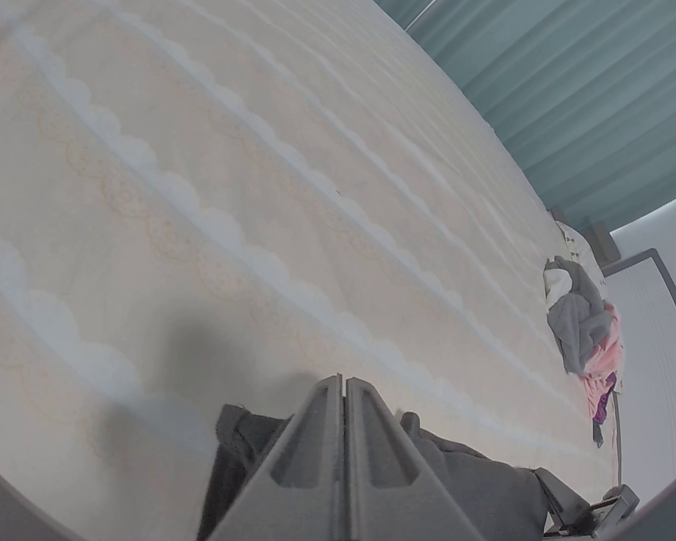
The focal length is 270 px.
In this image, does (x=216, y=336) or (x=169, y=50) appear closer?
(x=216, y=336)

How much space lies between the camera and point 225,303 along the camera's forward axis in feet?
0.370

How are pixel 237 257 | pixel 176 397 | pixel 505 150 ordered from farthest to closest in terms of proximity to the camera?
pixel 505 150 → pixel 237 257 → pixel 176 397

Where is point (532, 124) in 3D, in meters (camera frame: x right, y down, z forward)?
(1.022, -0.748, 1.081)

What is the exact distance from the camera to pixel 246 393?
0.343 ft

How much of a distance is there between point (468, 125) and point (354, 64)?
1.455ft

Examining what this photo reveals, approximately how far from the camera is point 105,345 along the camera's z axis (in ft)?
0.258

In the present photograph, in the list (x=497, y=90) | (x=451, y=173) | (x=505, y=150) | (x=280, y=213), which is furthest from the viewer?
(x=497, y=90)

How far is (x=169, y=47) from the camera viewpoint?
5.24 inches

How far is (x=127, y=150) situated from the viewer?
10.3 centimetres

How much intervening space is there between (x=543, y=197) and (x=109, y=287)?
6.246ft

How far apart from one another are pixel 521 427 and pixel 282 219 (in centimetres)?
31.0

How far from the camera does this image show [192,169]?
122mm

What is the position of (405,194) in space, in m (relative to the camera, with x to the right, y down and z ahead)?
(0.062, -0.069, 0.237)

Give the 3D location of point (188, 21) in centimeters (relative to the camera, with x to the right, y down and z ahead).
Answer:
(-12.9, -20.6, 15.1)

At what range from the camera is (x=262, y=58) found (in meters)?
0.188

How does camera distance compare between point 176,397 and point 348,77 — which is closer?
point 176,397

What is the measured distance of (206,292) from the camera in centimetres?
10.9

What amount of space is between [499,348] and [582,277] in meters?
0.415

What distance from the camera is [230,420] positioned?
0.093m

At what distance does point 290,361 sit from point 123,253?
0.086m

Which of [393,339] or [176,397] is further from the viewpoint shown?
[393,339]

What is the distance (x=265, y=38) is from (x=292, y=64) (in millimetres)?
43
